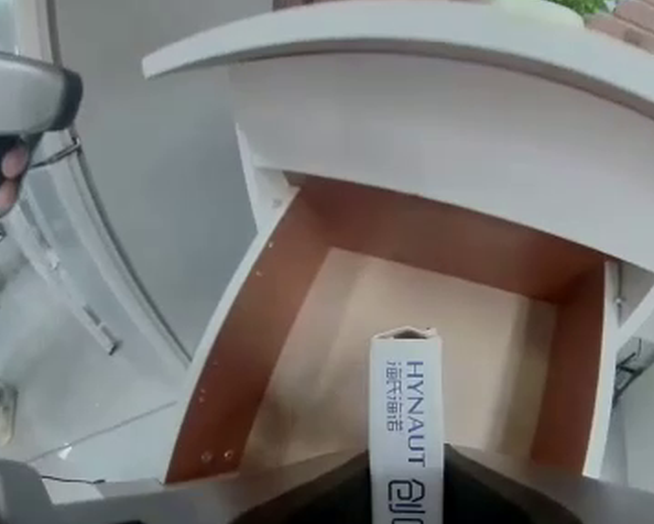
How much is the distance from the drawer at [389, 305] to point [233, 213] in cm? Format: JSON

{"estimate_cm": 58}

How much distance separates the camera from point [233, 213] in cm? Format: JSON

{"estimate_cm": 75}

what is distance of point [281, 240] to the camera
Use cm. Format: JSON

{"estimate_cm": 26}

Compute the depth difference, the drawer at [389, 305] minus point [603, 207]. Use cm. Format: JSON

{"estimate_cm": 19}

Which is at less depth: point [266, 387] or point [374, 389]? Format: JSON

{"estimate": "point [374, 389]"}

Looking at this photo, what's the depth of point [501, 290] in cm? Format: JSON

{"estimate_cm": 25}

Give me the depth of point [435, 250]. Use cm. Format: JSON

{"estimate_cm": 26}

